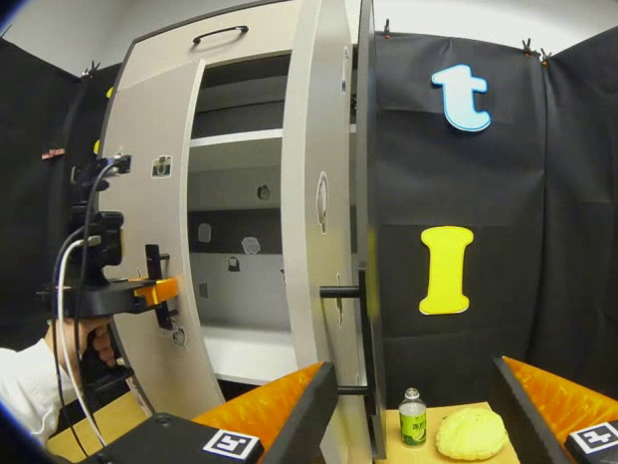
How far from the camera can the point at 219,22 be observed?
1.498 ft

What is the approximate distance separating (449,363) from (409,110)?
0.94 m

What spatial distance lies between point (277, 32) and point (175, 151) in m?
0.29

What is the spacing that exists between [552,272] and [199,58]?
1.14 metres

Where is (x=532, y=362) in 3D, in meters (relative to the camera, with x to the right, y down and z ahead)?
(0.753, 0.560, 0.842)

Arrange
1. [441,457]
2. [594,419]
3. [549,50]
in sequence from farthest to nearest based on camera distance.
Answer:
[549,50] > [441,457] > [594,419]

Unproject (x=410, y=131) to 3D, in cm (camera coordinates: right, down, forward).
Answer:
(28.6, -33.7, 86.1)

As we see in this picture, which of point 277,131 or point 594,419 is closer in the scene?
point 594,419

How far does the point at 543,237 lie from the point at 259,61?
3.274 ft

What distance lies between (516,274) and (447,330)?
1.023ft

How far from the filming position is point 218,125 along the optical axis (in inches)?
29.89

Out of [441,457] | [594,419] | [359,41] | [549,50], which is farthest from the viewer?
[549,50]

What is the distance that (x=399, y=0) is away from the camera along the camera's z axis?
86.3 cm

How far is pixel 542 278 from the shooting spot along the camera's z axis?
832 millimetres

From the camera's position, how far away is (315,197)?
0.22 metres

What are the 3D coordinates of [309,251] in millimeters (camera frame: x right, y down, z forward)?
(0, 14, 204)

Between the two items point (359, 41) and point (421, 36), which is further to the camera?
point (421, 36)

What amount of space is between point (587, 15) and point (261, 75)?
1520 millimetres

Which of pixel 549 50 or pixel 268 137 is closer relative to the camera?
pixel 268 137

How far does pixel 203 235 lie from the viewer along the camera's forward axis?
0.82 metres

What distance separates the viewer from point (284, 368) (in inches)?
20.42

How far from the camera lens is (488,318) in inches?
34.64

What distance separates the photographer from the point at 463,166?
85.2 cm
